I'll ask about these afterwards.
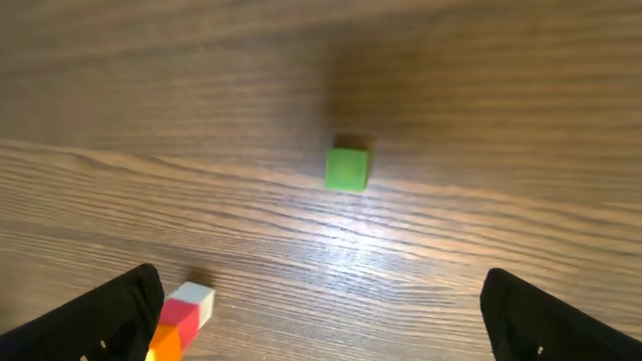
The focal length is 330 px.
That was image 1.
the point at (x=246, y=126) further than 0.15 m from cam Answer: Yes.
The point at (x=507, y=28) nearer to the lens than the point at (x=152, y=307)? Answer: No.
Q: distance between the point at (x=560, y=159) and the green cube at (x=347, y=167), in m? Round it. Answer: About 0.14 m.
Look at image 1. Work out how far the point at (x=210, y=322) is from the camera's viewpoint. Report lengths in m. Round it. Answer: About 0.28 m.
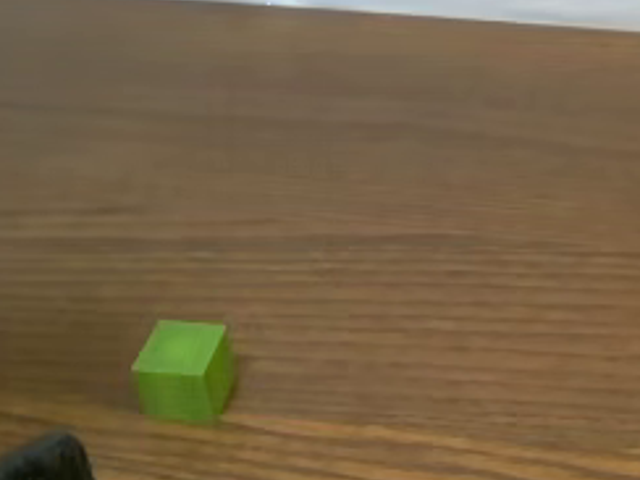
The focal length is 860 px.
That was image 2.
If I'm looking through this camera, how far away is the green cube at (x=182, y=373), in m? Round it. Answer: About 0.33 m.
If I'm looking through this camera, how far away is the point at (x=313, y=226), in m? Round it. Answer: About 0.44 m.
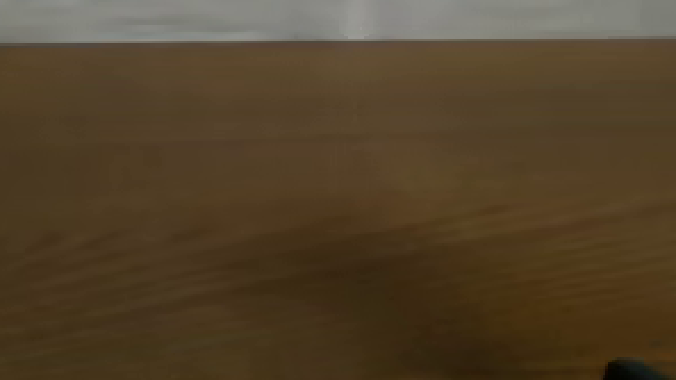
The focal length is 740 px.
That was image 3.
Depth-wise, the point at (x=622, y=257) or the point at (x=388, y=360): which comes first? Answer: The point at (x=388, y=360).
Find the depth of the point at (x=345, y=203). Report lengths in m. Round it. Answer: About 0.47 m.
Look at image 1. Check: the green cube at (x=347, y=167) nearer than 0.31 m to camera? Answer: Yes.
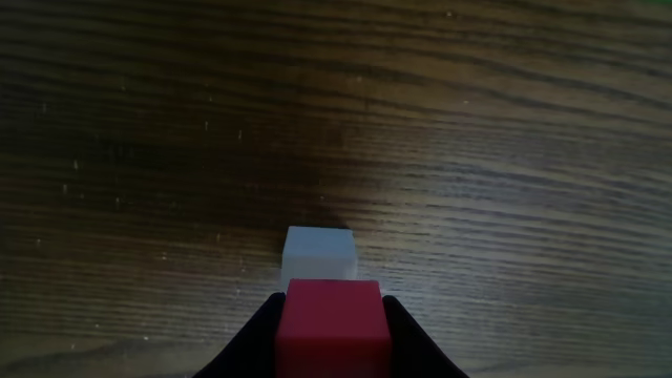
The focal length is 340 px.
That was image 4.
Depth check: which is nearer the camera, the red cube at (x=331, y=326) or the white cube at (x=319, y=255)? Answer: The red cube.
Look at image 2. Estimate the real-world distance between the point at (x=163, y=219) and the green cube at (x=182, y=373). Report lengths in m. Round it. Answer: About 0.14 m.
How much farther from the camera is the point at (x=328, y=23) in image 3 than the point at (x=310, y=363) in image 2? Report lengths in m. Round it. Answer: 0.32 m.
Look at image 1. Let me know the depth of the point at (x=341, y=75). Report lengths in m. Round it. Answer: About 0.24 m.
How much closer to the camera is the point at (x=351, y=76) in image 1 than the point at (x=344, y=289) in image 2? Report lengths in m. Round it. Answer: 0.16 m.
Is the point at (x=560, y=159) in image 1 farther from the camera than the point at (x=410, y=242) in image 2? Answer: No.
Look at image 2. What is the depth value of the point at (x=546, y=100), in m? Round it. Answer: About 0.53 m.
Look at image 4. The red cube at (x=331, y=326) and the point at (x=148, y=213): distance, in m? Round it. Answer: About 0.10 m.
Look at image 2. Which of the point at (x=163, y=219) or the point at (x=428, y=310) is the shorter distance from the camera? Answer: The point at (x=428, y=310).
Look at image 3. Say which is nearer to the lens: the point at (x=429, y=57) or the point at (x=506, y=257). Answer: The point at (x=506, y=257).
